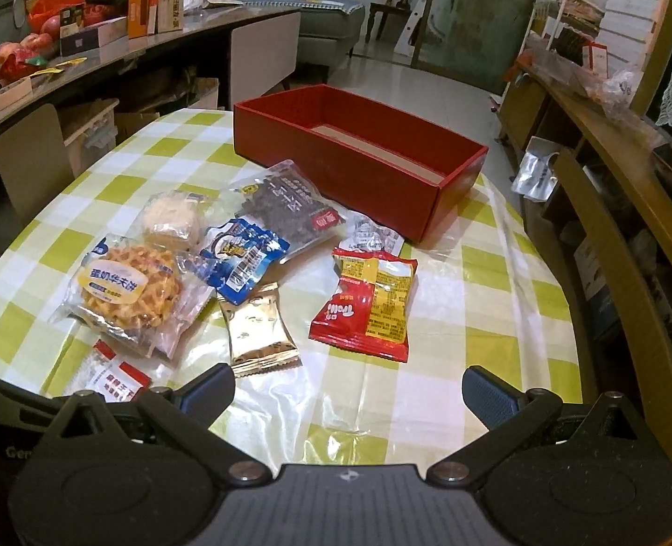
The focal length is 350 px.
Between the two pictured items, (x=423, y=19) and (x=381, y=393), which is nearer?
(x=381, y=393)

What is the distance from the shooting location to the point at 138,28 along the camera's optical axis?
52.2 cm

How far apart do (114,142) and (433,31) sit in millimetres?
2390

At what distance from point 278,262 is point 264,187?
98 mm

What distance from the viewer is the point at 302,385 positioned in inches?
9.54

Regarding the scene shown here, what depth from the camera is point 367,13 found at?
2702mm

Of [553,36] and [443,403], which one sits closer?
[443,403]

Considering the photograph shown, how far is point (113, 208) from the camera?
0.348 meters

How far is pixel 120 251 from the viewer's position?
0.243 meters

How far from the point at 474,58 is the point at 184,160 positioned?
241.7 centimetres

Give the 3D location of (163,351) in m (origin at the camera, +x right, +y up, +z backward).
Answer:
(-0.127, -0.056, -0.230)

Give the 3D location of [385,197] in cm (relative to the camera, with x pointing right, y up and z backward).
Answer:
(4.9, 7.6, -34.2)

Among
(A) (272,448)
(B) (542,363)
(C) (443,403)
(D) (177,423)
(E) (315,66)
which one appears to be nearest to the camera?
(D) (177,423)

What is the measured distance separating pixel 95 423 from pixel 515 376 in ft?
0.964

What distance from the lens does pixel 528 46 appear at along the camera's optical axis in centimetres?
134.7

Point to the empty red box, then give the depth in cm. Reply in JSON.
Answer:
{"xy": [360, 159], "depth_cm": 33.5}

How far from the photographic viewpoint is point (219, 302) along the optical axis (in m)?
0.277

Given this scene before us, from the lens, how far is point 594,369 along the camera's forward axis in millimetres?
439
